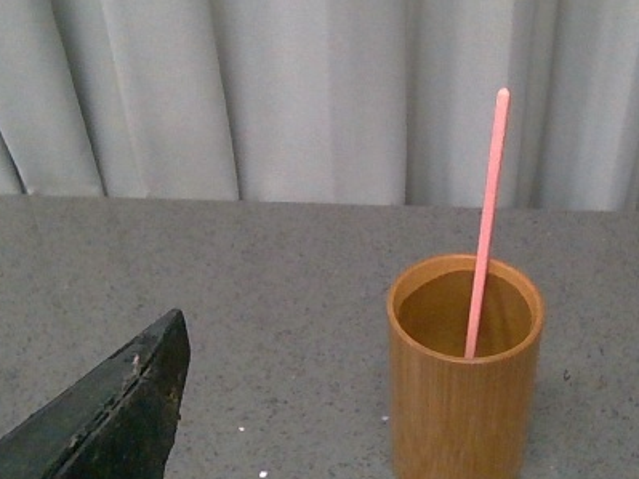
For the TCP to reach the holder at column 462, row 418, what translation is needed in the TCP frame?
2.9 cm to the right, 19.1 cm down and 14.0 cm forward from the fingertips.
